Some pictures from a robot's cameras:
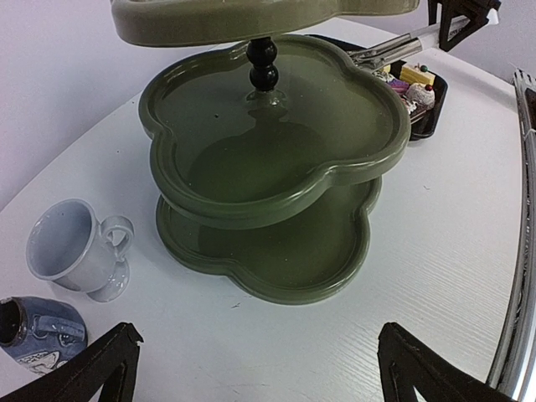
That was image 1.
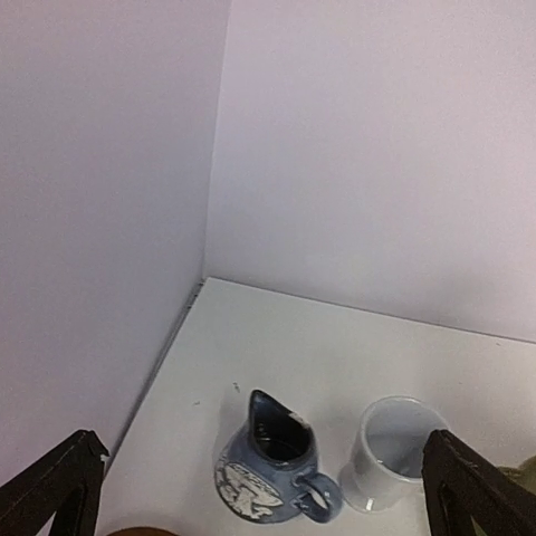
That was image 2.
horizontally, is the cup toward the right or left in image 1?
Left
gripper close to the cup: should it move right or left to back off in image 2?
Left
